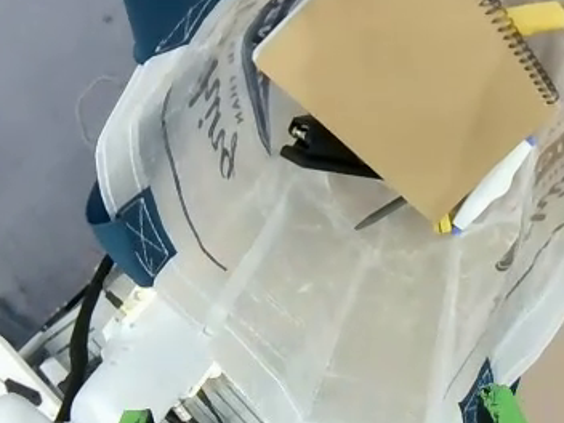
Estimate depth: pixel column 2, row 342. around 96.9 centimeters
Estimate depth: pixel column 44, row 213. around 189.1 centimeters
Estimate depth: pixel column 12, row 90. around 173.0 centimeters
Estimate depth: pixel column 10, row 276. around 209.6 centimeters
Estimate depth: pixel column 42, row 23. around 159.8 centimeters
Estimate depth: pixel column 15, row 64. around 168.7 centimeters
